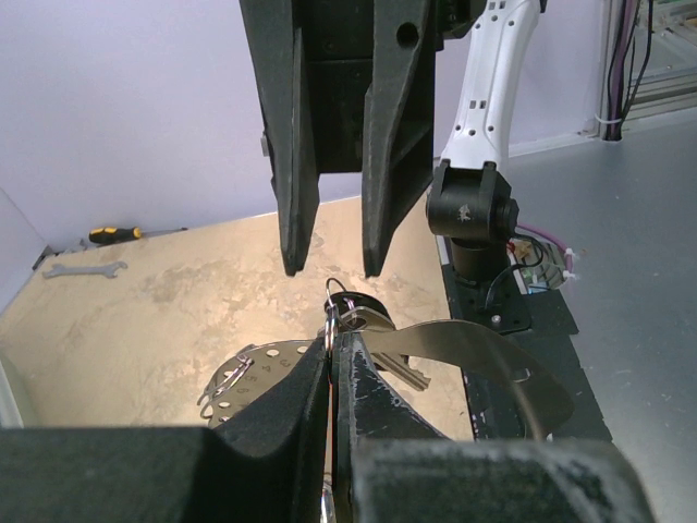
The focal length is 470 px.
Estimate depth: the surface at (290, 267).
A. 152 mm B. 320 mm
A. 152 mm

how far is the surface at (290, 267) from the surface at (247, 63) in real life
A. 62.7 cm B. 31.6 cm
A. 62.7 cm

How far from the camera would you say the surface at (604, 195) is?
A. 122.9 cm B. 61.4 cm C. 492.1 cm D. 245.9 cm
B. 61.4 cm

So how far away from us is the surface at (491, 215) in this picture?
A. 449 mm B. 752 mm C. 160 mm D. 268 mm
A. 449 mm

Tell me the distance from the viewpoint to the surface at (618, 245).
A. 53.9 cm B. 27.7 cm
A. 53.9 cm

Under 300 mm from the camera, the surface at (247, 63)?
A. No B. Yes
A. No

